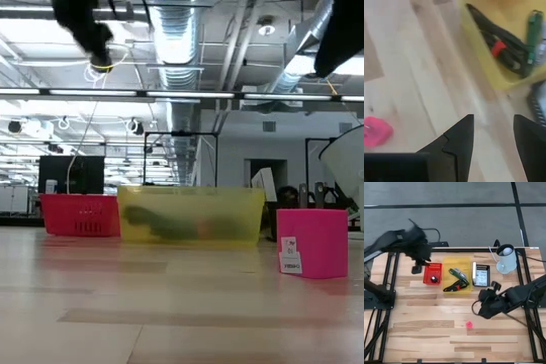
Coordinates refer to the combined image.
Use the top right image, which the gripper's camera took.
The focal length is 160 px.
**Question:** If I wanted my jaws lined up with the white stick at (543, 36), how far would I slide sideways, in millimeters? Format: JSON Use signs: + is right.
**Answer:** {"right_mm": 126}

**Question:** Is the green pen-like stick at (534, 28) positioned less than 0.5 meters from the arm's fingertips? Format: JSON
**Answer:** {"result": true}

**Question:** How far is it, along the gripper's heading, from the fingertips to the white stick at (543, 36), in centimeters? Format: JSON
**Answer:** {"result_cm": 27.1}

